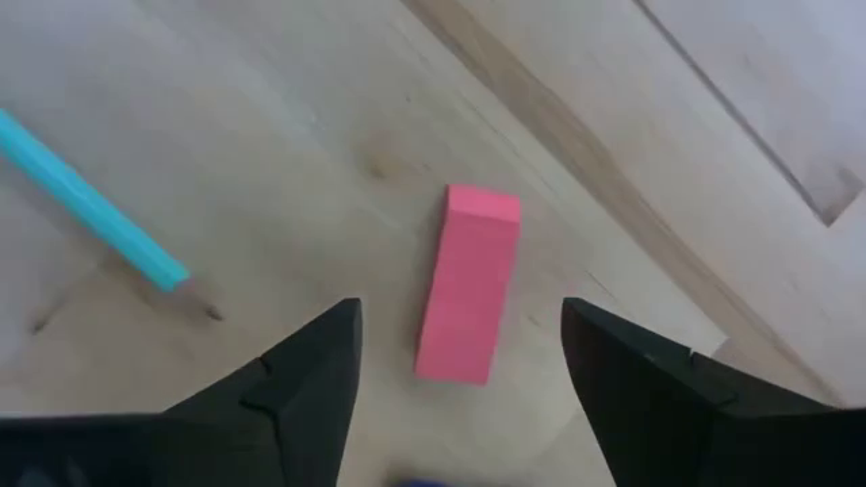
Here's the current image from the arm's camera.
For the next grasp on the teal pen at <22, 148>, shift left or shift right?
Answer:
Left for the teal pen at <22, 148>.
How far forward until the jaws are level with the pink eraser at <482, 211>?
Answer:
1.0 cm ahead.
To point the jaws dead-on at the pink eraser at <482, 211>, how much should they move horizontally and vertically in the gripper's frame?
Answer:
Move 0.2 cm right and 2.3 cm up.
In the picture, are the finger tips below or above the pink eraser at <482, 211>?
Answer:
The finger tips appear below the pink eraser at <482, 211> in the picture.
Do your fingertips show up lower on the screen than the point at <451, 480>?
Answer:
No.
